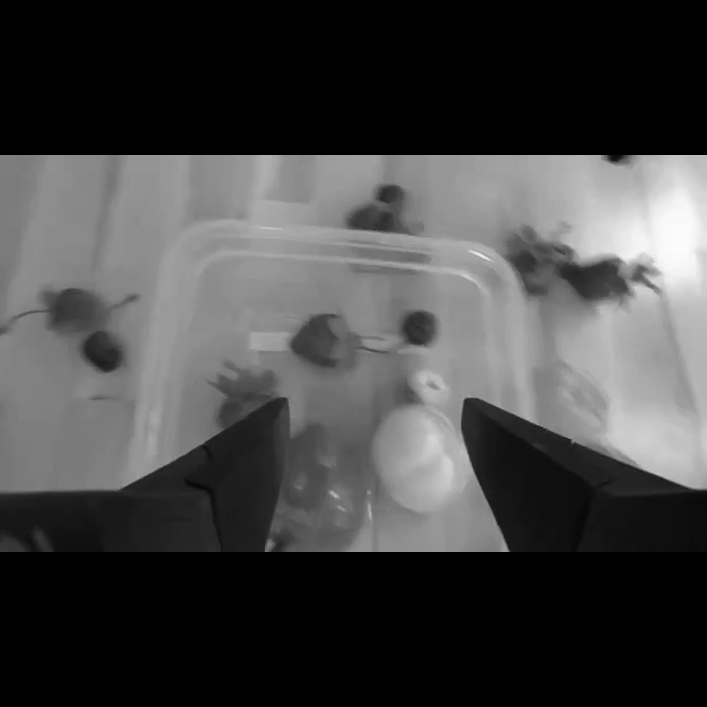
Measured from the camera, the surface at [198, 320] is 0.223 m away.
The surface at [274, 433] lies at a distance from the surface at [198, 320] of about 0.162 m.
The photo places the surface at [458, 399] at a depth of 0.234 m.
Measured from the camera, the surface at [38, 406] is 0.200 m away.
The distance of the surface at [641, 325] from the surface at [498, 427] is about 0.257 m.
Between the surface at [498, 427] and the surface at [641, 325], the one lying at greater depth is the surface at [641, 325].
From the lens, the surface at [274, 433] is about 0.086 m away.
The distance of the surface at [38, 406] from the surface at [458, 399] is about 0.247 m.
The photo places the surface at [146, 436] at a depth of 0.202 m.
